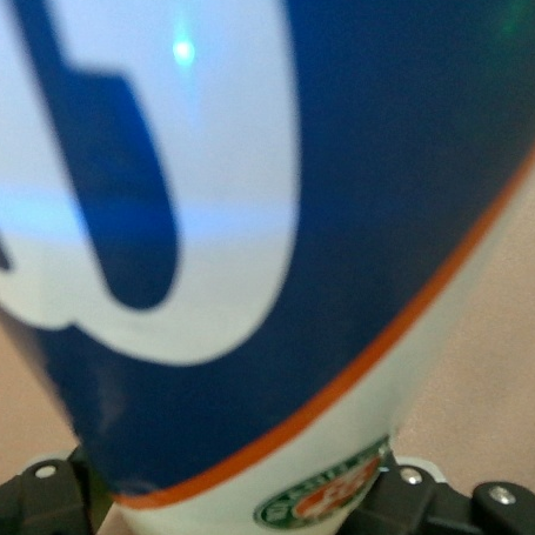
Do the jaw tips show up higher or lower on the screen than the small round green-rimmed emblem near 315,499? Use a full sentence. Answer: The jaw tips are higher in the photo.
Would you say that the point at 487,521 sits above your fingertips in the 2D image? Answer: No.
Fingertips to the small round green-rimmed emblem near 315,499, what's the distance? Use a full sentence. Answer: The straight-line distance between the gripper tips and the small round green-rimmed emblem near 315,499 is 8.6 cm.
